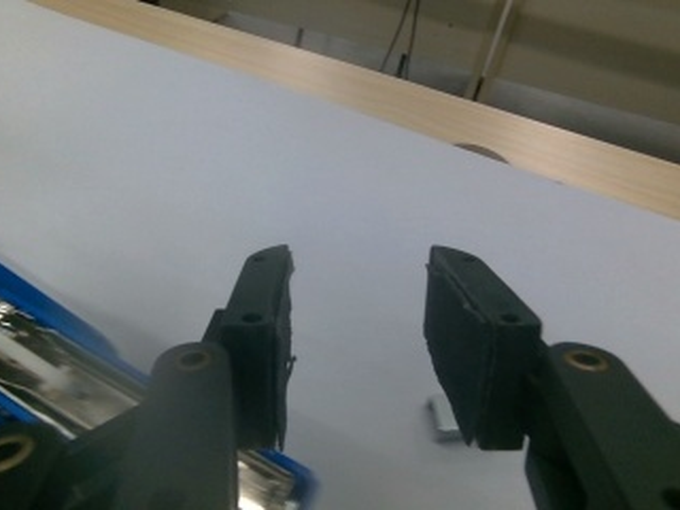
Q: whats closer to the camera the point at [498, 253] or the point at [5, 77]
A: the point at [498, 253]
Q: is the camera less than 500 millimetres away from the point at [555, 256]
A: yes
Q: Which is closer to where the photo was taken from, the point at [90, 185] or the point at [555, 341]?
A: the point at [555, 341]
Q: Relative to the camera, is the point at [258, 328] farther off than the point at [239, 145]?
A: no
